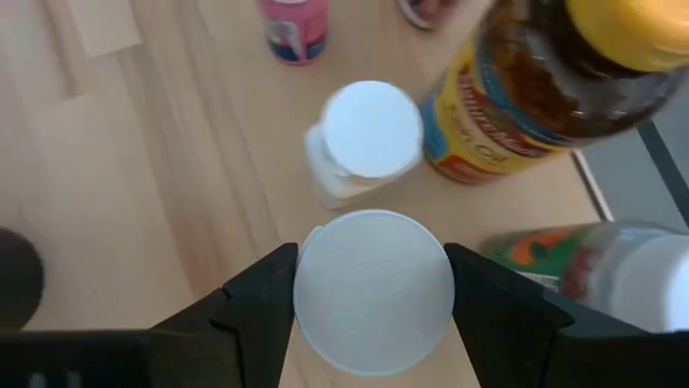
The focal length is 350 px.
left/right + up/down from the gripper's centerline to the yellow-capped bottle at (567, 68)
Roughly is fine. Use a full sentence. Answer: 6 centimetres to the right and 5 centimetres up should do it.
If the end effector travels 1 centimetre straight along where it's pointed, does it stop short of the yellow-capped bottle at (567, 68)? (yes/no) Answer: yes
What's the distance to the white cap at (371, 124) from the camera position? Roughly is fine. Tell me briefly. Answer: It's about 14 centimetres away.
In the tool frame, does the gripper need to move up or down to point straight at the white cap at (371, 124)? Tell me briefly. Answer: Move up.
